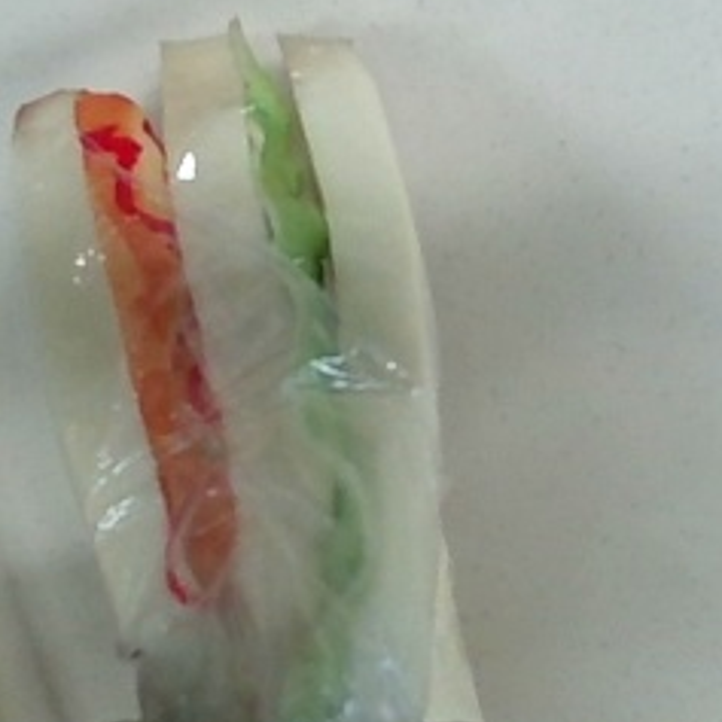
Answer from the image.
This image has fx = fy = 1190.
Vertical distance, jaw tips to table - 5.3 centimetres
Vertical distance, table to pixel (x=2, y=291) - 0.0 centimetres
